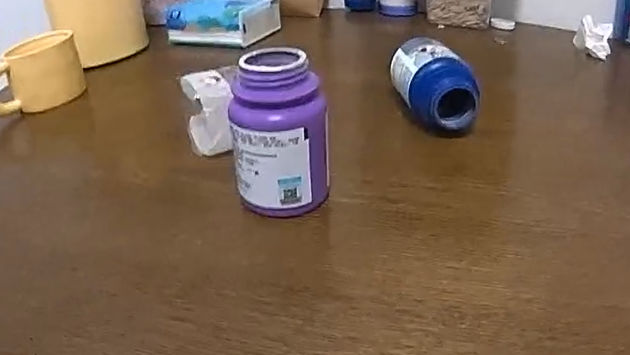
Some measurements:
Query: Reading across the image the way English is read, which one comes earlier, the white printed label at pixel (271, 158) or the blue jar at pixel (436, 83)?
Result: the white printed label
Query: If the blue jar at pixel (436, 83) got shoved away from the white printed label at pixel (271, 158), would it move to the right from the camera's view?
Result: yes
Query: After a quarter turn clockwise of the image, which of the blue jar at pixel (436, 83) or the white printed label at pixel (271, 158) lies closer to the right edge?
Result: the blue jar
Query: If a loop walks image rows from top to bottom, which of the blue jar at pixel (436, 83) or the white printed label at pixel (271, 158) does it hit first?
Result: the blue jar
